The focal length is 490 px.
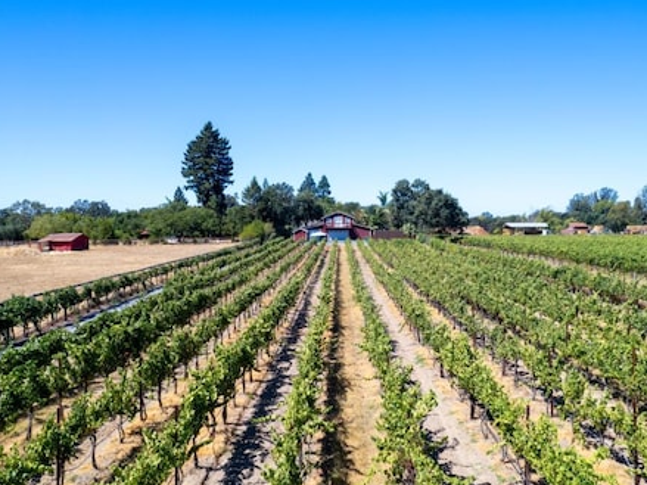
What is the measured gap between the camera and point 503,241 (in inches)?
2648

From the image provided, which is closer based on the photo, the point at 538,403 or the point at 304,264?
the point at 538,403

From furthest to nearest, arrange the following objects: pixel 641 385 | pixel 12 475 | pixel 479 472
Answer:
pixel 641 385 → pixel 479 472 → pixel 12 475

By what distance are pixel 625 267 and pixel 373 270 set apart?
65.7ft

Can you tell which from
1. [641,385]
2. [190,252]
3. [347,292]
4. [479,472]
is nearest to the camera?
[479,472]

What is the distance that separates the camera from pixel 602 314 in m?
23.7

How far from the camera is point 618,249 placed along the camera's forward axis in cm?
4521

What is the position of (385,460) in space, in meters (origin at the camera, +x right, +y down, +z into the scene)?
(1.24, 4.28, 9.81)

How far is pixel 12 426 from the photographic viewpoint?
14054 mm

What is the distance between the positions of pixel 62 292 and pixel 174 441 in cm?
1990

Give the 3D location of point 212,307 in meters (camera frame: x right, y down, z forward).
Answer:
(-6.65, 3.92, 30.48)

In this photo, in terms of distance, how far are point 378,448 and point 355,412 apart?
10.6ft

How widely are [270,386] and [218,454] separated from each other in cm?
472

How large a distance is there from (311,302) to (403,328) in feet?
27.8

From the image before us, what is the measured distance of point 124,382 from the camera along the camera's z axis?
13128 millimetres

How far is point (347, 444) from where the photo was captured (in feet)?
41.4

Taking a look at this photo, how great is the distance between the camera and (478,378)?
42.6ft

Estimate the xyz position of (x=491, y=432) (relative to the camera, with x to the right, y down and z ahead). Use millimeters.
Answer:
(4398, 4946, 12824)

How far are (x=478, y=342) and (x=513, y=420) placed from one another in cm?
1171

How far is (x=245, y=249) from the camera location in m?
66.5

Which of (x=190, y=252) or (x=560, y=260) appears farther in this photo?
(x=190, y=252)

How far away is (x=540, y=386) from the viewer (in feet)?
51.2

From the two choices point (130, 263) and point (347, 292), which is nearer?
point (347, 292)
